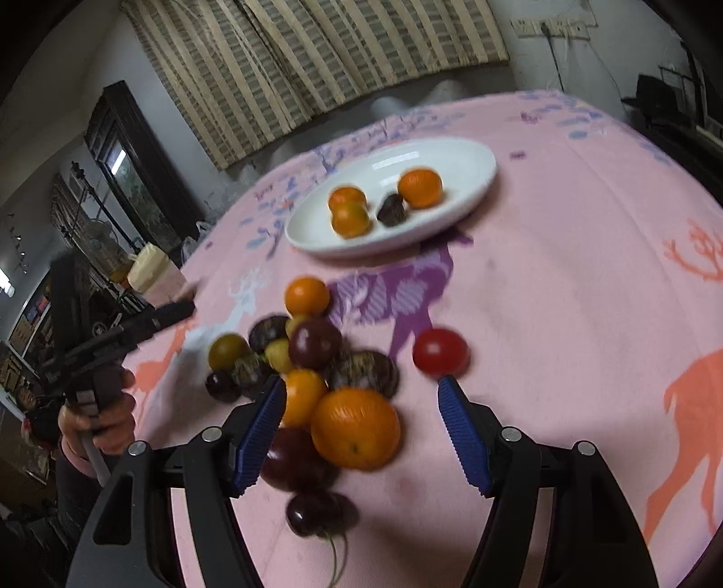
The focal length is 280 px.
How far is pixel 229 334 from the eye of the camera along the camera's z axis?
22.8cm

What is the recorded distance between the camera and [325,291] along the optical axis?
22.6 cm

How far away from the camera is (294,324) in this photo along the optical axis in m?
0.206

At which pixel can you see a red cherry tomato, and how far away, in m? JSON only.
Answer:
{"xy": [441, 353], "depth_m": 0.138}

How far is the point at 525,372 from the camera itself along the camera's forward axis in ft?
0.419

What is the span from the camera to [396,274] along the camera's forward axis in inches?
8.71

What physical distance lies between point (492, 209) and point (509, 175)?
0.243 feet

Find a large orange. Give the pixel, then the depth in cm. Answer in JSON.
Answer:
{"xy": [357, 428], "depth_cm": 11.7}

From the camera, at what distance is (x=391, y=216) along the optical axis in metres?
0.254

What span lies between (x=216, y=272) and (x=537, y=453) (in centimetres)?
47.9

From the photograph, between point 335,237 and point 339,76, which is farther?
point 339,76

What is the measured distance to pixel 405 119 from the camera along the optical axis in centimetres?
53.2

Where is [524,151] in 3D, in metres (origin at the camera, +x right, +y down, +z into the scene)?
(0.206, -0.200, 0.270)

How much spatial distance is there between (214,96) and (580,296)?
1.438 m

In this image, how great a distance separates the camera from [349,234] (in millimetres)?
265

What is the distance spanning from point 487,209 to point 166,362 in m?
0.434

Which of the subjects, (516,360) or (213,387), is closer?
(516,360)

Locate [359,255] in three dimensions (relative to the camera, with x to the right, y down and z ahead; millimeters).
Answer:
(-4, -45, 236)

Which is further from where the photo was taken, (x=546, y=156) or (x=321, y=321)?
(x=546, y=156)
